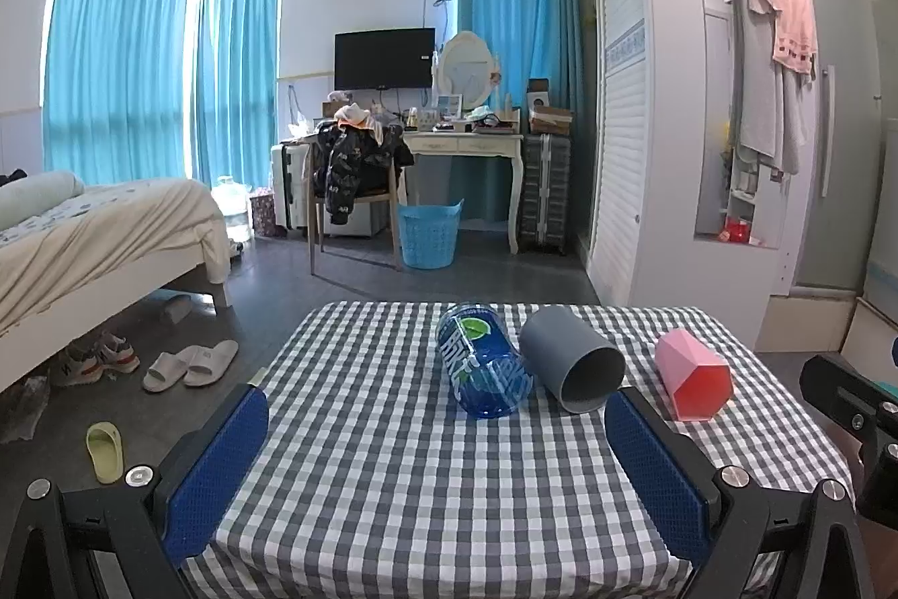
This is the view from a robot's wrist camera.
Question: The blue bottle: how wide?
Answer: The real width of the blue bottle is roughly 0.058 meters.

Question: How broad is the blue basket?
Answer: The real-world width of the blue basket is close to 0.297 meters.

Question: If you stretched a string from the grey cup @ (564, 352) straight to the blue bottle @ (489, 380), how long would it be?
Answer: A straight line from the grey cup @ (564, 352) to the blue bottle @ (489, 380) would be 0.070 meters long.

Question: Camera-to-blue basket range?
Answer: From where the picture was taken, the blue basket is about 2.102 meters away.

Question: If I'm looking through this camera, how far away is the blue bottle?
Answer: The estimated depth of the blue bottle from the camera is 0.324 meters.

